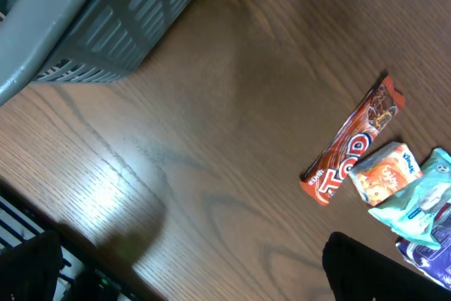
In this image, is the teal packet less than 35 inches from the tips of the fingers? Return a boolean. true
